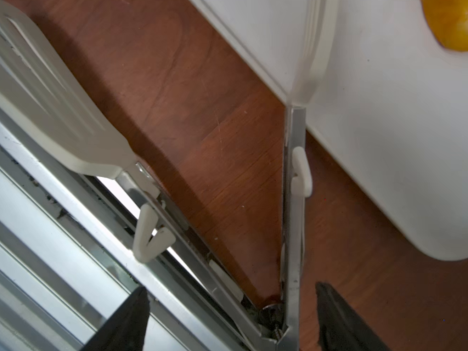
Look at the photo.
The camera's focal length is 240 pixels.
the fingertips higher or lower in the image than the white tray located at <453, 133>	Lower.
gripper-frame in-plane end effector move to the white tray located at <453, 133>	Right 0.131 m, then up 0.039 m.
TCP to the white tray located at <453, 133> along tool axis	0.075 m.
